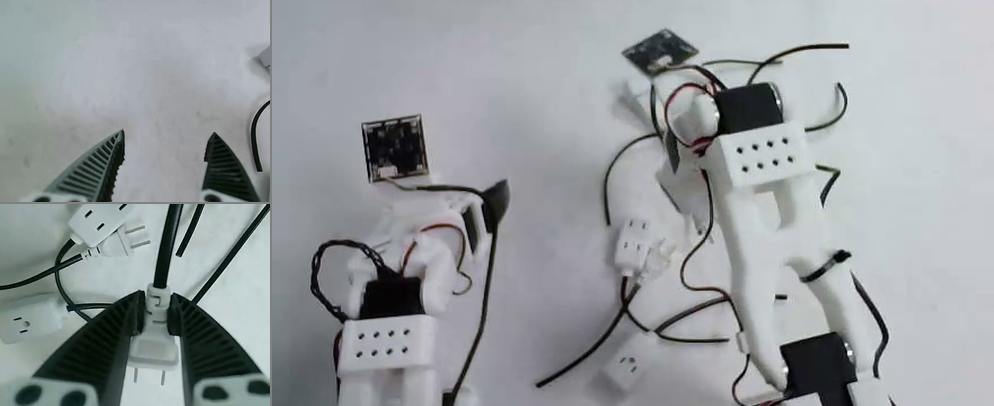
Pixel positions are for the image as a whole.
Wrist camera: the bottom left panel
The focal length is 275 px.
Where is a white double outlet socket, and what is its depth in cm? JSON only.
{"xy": [102, 212], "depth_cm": 18.7}
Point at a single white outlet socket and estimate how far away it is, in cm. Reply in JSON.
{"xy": [22, 325], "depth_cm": 21.5}
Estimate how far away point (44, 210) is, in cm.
20.5
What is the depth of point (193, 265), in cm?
22.5
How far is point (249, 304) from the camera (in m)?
0.239
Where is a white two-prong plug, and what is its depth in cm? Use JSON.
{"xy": [150, 349], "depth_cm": 12.9}
